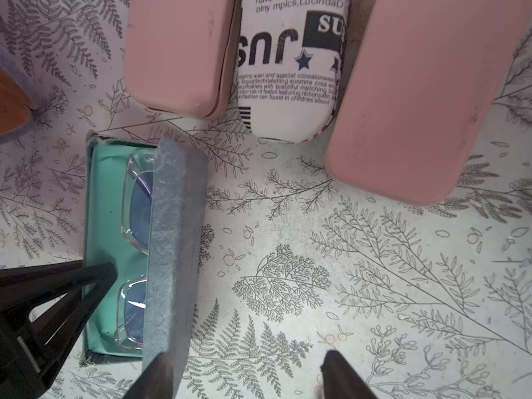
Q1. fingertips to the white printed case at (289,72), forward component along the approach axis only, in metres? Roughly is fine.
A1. 0.11 m.

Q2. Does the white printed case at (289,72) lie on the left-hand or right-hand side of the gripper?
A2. Right.

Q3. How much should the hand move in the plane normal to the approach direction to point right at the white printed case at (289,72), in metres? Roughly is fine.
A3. Right: 0.02 m, up: 0.09 m.

